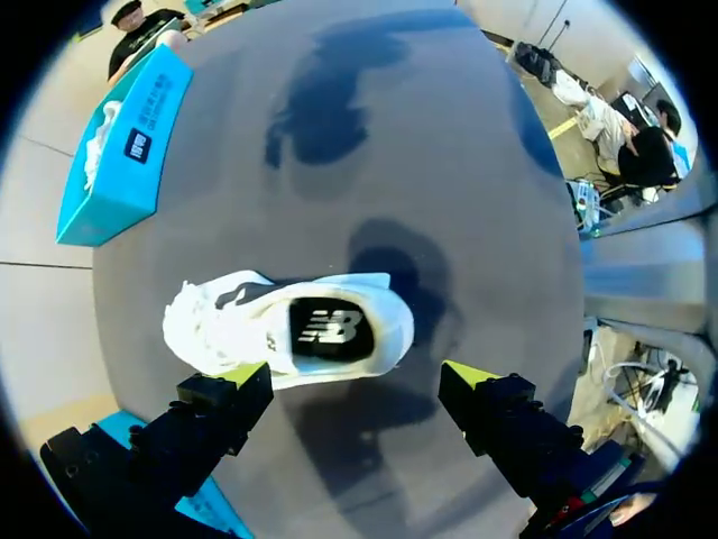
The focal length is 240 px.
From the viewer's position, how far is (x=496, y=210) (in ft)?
0.783

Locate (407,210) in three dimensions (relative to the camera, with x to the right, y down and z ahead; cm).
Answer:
(5.5, -7.0, 24.8)

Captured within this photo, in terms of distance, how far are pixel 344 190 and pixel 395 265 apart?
0.330ft

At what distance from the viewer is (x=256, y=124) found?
267mm

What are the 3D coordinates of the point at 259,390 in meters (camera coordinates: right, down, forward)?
(-0.041, 0.049, 0.086)

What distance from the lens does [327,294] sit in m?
0.168

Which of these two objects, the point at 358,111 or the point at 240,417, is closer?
the point at 240,417

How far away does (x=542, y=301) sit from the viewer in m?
0.231

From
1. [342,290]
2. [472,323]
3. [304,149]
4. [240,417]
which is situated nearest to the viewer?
[240,417]

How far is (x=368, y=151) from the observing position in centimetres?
25.3

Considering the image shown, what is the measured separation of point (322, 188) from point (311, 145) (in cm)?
6.4

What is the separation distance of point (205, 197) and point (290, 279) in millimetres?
178

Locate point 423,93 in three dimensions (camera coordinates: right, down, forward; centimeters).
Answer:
(9.2, -25.1, 24.9)

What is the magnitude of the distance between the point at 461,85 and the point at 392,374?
1.342 feet

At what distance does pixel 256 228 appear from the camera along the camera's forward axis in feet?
0.857

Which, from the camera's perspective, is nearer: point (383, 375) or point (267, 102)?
point (383, 375)

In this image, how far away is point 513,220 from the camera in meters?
0.237

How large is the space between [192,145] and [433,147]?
1.212 ft

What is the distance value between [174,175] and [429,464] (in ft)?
1.901

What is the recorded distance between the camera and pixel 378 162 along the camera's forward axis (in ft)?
0.825

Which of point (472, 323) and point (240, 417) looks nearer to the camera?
point (240, 417)

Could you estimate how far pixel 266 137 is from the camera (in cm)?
26.4

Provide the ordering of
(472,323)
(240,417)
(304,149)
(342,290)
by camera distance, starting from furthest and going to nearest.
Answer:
1. (304,149)
2. (472,323)
3. (342,290)
4. (240,417)
